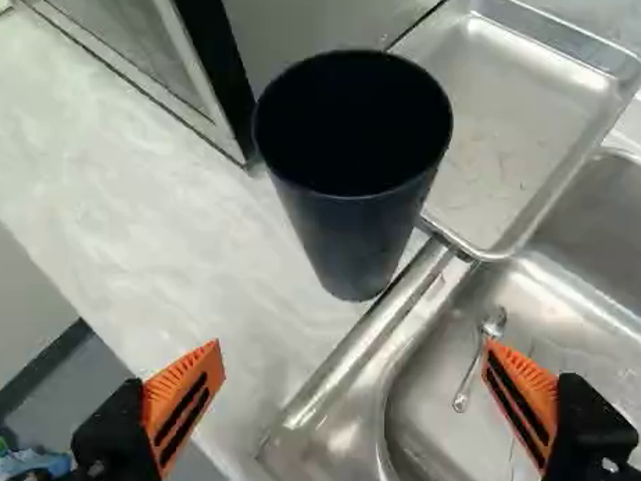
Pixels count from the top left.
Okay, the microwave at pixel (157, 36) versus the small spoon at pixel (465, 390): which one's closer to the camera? The microwave.
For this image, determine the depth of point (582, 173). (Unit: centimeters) 35.0 centimeters.
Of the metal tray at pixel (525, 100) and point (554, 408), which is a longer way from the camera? The metal tray at pixel (525, 100) is farther.
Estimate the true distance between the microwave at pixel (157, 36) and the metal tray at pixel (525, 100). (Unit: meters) Around 0.357 meters.
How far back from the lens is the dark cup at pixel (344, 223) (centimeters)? Approximately 15.1 centimeters.
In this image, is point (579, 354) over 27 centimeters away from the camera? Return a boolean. True
